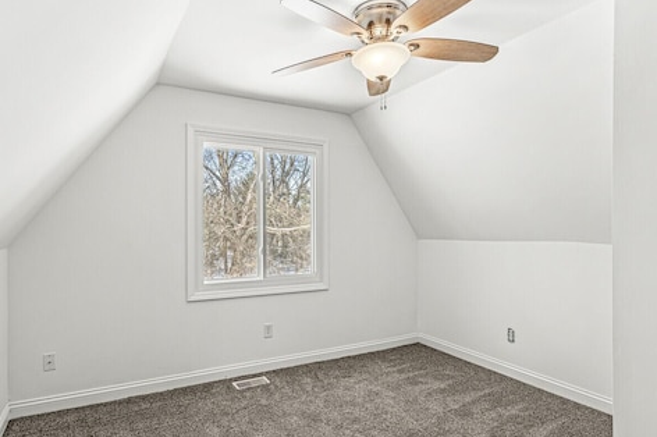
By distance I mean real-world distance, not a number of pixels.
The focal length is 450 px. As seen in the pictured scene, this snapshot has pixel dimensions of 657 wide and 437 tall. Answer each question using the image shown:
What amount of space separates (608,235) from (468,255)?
4.05 feet

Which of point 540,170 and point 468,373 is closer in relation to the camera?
point 540,170

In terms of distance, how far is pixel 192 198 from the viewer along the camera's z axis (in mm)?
3413

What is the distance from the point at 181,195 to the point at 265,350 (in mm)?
1458

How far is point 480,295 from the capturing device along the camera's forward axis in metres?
4.00

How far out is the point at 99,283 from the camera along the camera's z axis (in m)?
3.06

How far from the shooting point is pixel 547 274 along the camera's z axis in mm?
3498

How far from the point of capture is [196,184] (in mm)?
3444

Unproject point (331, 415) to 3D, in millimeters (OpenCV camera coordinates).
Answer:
(18, 1279, 2895)

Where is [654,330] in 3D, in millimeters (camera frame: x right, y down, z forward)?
(1282, 444, 1850)

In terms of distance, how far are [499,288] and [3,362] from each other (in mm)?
3647

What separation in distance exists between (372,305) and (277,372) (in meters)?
1.15

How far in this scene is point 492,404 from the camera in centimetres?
310

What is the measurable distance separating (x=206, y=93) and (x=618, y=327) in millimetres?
3021

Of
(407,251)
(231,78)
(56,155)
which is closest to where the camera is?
(56,155)

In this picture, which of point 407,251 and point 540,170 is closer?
point 540,170

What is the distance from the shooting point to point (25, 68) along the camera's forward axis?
101cm

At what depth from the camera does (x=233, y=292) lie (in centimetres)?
357

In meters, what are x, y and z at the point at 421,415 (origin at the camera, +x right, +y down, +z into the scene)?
(0.59, 1.27, 2.91)

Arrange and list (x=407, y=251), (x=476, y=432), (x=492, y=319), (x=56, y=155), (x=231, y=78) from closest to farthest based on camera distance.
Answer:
(x=56, y=155) → (x=476, y=432) → (x=231, y=78) → (x=492, y=319) → (x=407, y=251)

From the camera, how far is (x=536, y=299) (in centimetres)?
356

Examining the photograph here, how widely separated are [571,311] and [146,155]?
3.28 m

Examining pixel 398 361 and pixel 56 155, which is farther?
pixel 398 361
